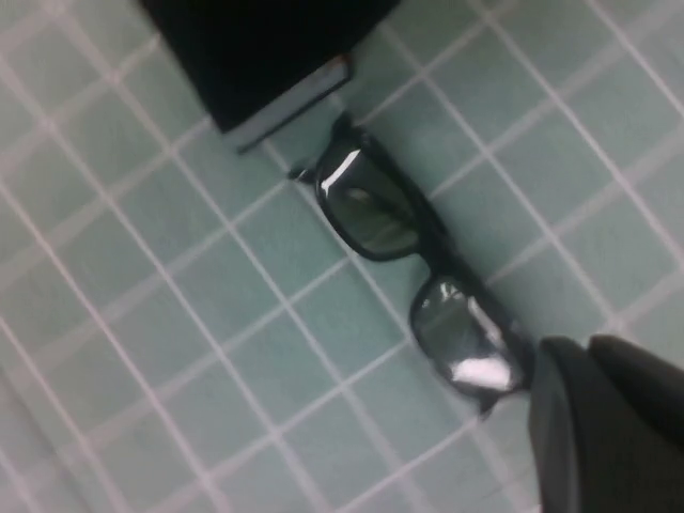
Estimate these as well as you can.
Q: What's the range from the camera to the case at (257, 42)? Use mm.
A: 295
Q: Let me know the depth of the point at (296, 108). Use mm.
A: 315
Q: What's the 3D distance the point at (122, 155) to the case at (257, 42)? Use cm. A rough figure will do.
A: 10
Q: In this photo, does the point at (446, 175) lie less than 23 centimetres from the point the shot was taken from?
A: no
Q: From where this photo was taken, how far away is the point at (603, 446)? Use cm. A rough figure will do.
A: 7
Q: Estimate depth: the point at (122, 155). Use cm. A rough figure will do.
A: 34
